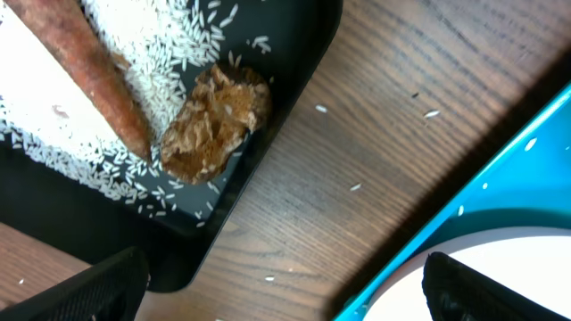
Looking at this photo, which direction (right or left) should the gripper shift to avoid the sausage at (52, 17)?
right
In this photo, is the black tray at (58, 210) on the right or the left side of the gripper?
left
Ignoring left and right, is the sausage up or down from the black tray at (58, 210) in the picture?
up
